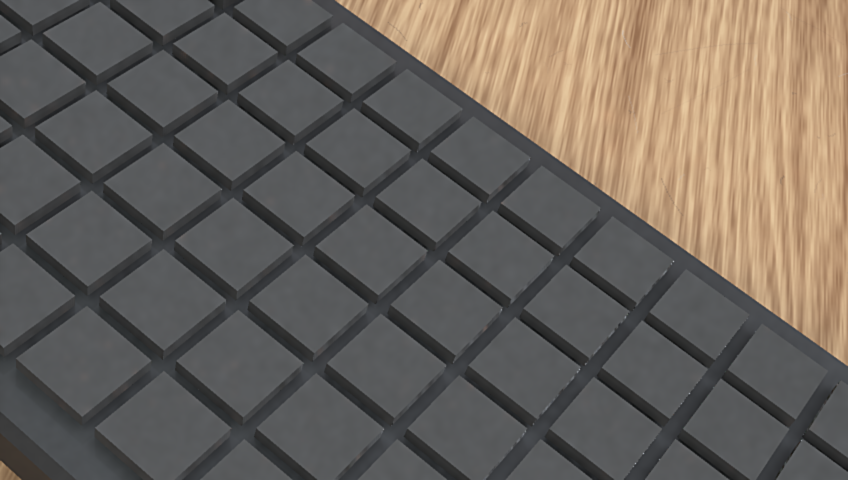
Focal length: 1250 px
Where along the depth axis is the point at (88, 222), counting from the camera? 233 millimetres
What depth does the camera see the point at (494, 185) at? 264 millimetres
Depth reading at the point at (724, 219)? 298 millimetres
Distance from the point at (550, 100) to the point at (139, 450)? 147 millimetres
